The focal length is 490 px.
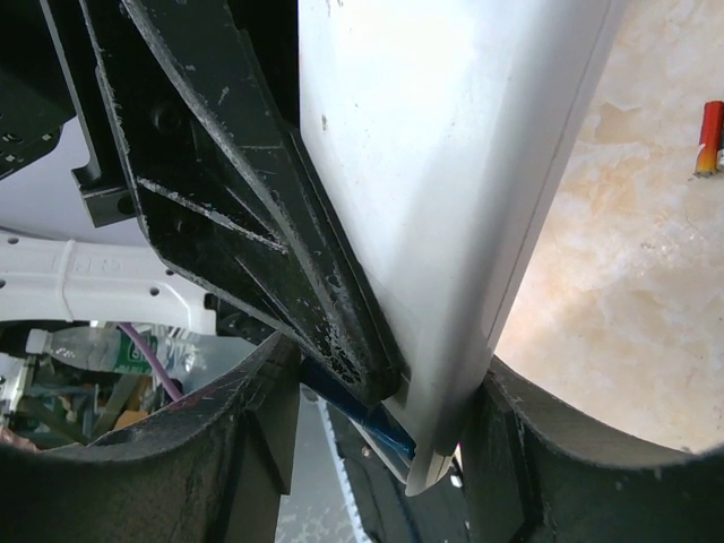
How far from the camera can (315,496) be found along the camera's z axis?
0.481 m

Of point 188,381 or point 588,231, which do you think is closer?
point 588,231

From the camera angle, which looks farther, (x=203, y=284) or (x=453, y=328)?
(x=203, y=284)

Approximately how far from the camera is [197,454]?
0.215ft

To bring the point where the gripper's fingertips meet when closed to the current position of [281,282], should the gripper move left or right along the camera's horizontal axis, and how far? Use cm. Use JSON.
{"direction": "left", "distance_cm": 2.3}

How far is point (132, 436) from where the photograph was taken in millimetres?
74

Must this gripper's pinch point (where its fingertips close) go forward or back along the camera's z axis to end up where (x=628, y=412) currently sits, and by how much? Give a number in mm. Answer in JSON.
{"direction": "forward", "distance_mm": 125}

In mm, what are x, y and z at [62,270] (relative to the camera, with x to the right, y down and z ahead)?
(-221, 0, 373)

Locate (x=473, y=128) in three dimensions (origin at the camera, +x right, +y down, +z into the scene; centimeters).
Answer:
(1.4, -1.8, 6.1)

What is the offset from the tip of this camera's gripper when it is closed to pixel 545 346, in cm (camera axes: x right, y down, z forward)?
(12.1, 3.0, 17.7)

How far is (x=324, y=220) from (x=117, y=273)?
33.6cm

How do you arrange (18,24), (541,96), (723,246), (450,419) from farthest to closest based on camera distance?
(723,246) > (18,24) > (450,419) > (541,96)

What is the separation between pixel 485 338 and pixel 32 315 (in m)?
0.406

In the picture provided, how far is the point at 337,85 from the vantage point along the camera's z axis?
0.268ft

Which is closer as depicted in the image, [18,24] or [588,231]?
[18,24]

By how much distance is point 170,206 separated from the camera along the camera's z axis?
0.131m

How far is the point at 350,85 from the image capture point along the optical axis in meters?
0.079

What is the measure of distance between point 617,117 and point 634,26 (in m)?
0.068

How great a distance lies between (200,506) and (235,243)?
7.6 cm

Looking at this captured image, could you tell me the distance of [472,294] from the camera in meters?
0.076

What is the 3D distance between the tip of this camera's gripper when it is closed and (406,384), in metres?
0.047

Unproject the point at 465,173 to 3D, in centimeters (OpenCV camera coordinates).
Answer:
(1.4, -1.3, 6.5)

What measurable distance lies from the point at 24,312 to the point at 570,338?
39.8 centimetres

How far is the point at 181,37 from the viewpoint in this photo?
9.2 centimetres

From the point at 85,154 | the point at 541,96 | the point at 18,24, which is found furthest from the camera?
the point at 85,154

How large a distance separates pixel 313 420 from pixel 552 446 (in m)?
0.476

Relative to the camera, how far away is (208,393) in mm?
96
